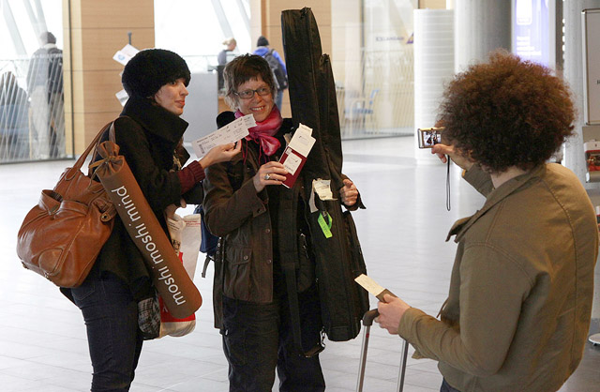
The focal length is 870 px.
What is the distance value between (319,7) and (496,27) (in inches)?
325

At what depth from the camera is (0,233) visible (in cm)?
844

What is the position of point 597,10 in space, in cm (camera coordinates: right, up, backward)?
(144, 90, -420)

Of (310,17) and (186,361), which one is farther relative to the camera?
(186,361)

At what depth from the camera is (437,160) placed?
46.1ft

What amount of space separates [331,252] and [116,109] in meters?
14.1

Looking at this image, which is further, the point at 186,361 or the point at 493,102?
the point at 186,361

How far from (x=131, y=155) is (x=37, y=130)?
44.9ft

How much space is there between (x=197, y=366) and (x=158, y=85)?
1985mm

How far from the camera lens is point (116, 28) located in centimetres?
1636

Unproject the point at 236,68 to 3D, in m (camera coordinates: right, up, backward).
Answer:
(-0.23, 0.46, -3.12)

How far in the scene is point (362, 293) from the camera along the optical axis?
3.07 m

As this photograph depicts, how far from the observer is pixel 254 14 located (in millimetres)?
18469

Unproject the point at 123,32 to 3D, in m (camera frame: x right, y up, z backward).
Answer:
(-3.34, 3.10, -16.45)

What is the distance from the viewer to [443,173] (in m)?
13.1

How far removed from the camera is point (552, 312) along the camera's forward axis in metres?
1.79

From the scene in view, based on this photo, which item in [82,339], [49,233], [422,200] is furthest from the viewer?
[422,200]

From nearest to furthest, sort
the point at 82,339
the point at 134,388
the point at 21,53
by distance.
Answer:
the point at 134,388, the point at 82,339, the point at 21,53

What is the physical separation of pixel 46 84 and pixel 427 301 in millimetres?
12008

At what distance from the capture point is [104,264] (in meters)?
2.79

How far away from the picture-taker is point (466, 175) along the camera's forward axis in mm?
2713

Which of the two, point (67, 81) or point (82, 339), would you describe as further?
point (67, 81)

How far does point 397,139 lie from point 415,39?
225 inches
